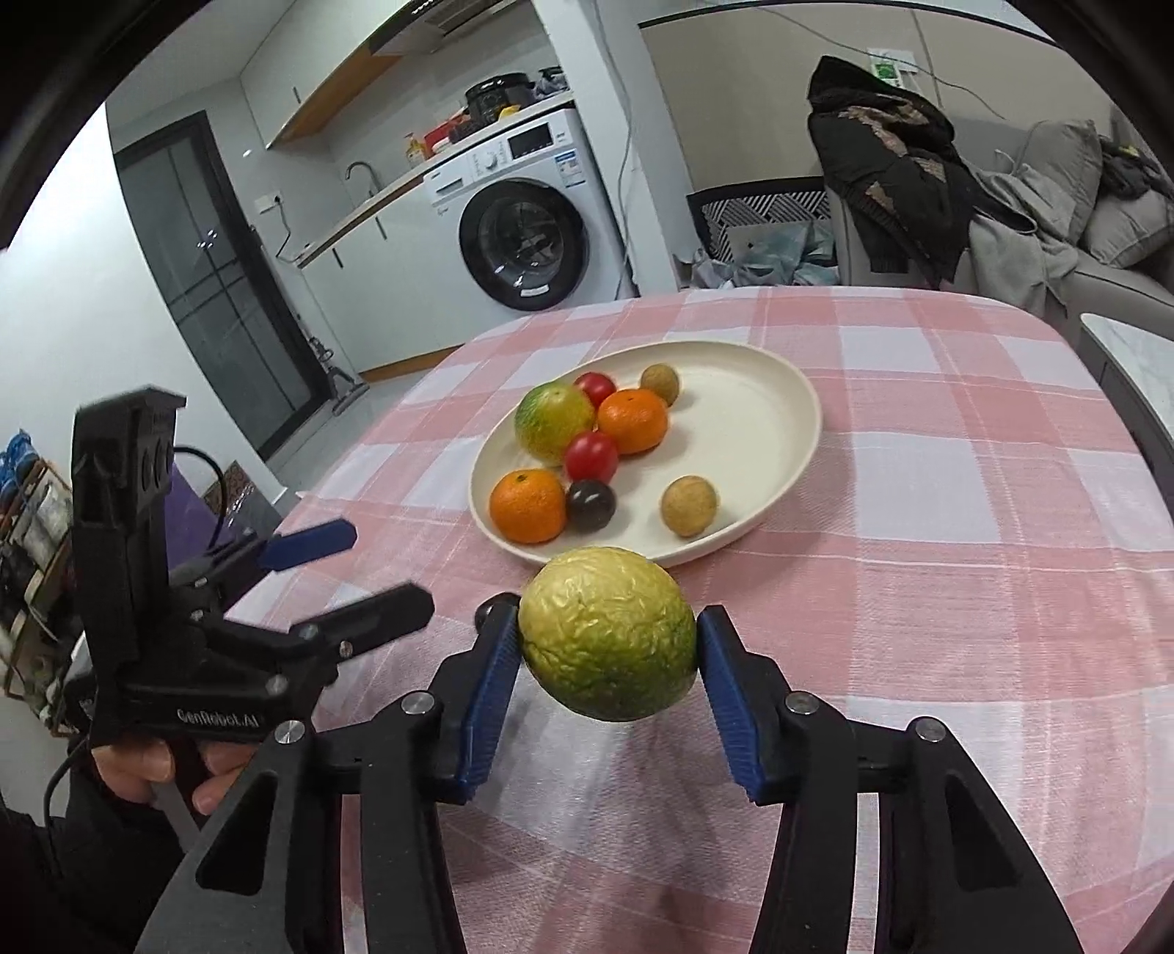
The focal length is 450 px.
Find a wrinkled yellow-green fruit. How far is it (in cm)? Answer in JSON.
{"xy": [607, 633], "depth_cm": 10.3}
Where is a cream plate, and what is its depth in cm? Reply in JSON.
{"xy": [764, 412], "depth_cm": 24.8}
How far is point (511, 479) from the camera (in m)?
0.218
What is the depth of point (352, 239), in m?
1.544
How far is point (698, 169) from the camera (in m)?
1.341
